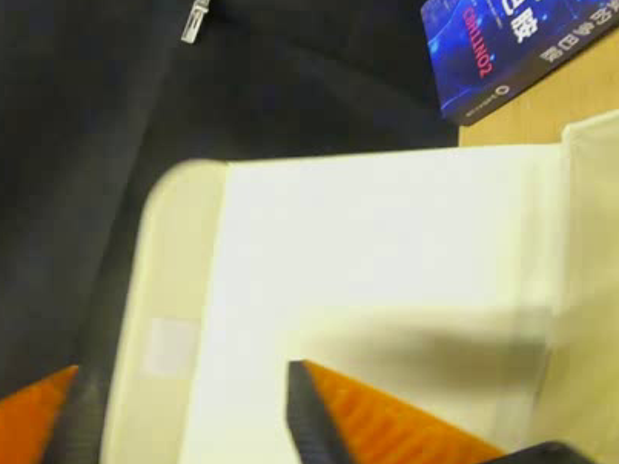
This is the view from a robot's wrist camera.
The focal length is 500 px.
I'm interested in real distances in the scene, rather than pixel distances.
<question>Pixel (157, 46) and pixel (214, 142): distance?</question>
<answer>Roughly 204 mm</answer>
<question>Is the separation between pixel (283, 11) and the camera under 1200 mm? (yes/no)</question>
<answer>Yes</answer>
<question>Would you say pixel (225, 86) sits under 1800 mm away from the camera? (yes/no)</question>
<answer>Yes</answer>
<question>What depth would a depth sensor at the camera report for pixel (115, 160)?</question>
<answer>Roughly 694 mm</answer>
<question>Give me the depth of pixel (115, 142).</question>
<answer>Roughly 695 mm</answer>
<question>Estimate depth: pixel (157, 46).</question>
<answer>Roughly 731 mm</answer>
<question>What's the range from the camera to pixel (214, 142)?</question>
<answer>Roughly 768 mm</answer>
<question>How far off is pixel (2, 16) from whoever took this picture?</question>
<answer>Roughly 612 mm</answer>
